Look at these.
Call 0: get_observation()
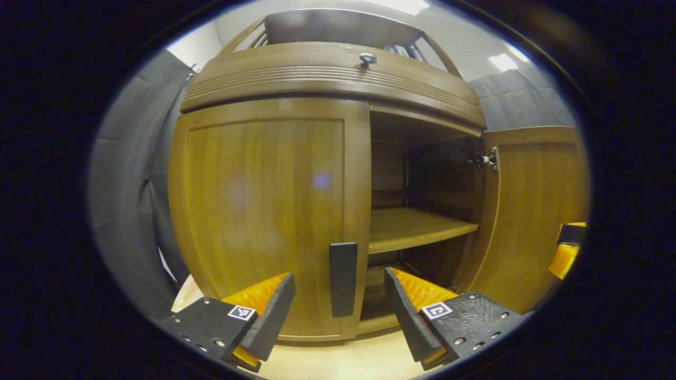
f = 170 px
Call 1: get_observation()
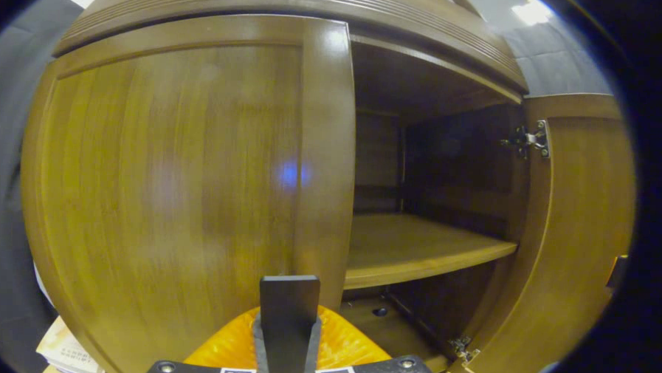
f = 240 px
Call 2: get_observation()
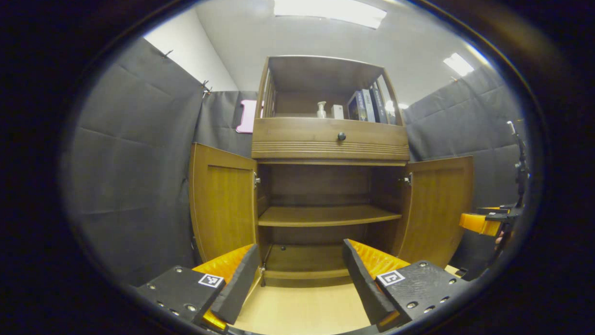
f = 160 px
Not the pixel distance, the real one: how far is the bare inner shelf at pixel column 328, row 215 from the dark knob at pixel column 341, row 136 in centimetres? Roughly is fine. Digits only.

34

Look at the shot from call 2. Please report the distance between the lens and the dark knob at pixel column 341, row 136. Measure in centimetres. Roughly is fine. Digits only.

48

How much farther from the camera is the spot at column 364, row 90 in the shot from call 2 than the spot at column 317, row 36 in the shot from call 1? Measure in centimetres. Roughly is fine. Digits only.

49

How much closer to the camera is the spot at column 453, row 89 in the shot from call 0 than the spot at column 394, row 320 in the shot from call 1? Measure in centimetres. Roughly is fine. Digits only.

28

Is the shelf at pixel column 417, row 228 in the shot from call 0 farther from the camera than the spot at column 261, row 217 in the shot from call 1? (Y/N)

Y

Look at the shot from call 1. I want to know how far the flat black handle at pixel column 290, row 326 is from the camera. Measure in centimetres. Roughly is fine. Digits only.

12

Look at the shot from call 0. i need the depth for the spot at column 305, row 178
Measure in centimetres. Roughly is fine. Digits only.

20

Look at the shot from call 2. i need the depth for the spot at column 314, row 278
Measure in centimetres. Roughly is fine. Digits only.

46

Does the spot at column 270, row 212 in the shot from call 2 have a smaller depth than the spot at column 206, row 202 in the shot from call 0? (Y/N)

N

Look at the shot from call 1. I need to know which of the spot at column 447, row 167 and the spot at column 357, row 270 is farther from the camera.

spot at column 447, row 167

